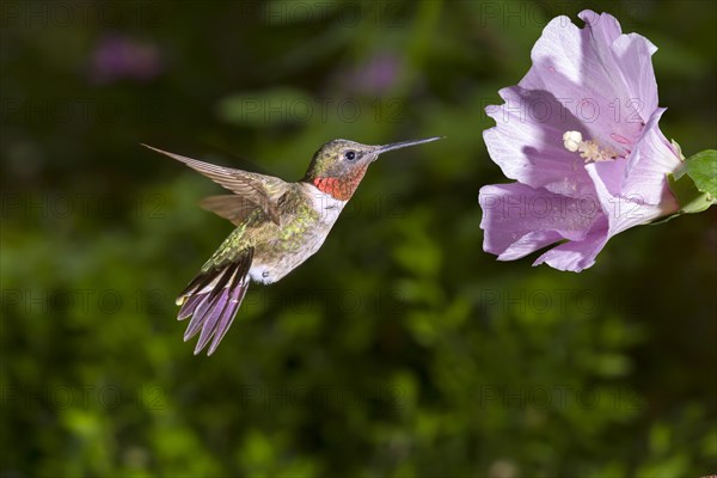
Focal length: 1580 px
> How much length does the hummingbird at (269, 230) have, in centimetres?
8.2 centimetres, roughly.
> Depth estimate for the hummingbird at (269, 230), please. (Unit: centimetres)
It's 42.7 centimetres away.
